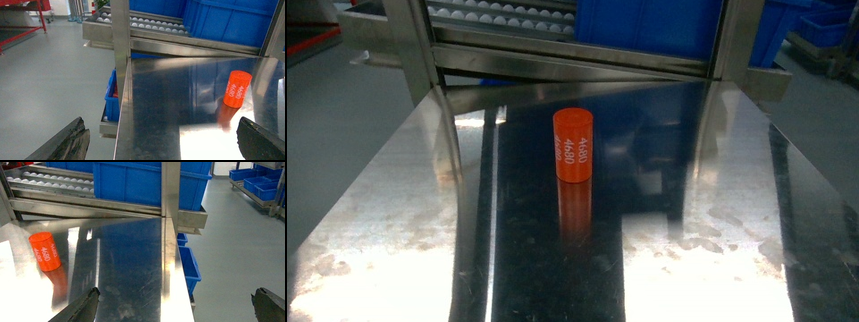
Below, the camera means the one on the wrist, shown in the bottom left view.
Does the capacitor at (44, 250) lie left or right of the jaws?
left
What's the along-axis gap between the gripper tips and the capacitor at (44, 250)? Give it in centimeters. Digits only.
29.2
